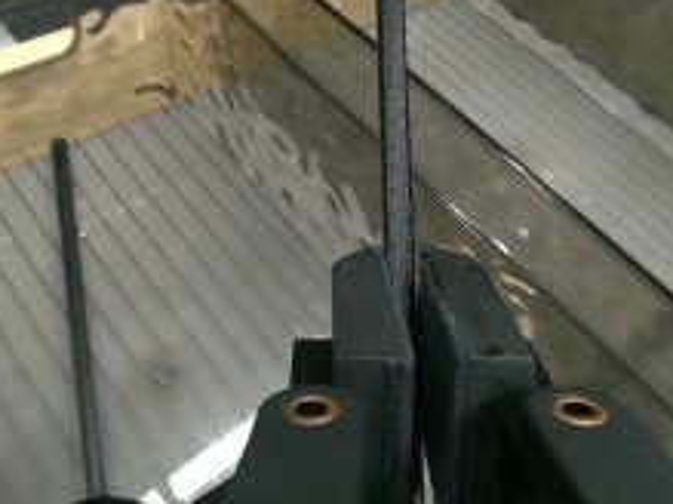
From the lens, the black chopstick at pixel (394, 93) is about 0.113m away.
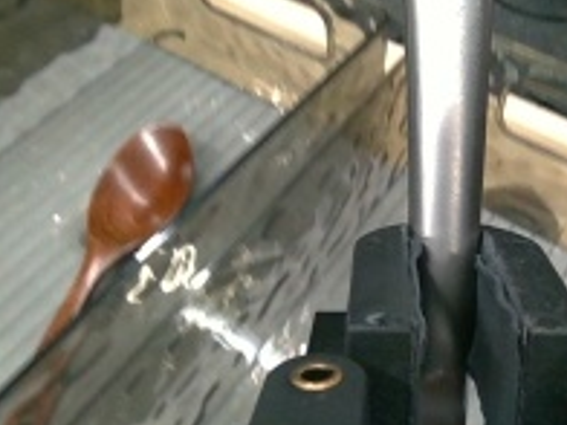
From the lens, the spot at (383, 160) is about 0.277m away.
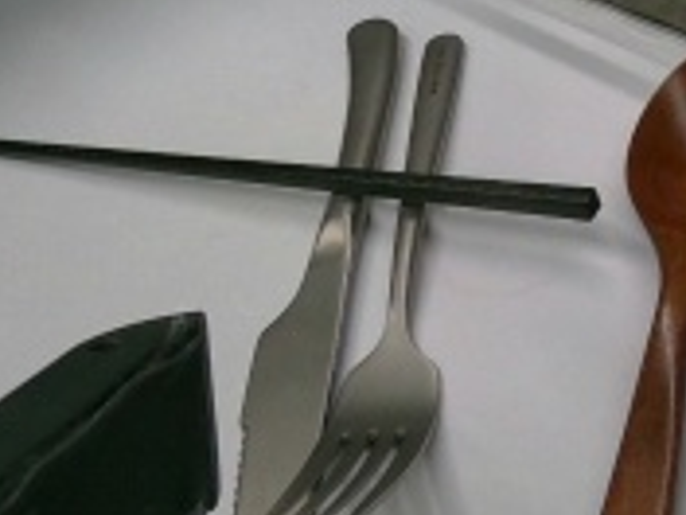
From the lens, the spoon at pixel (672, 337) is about 0.158m away.
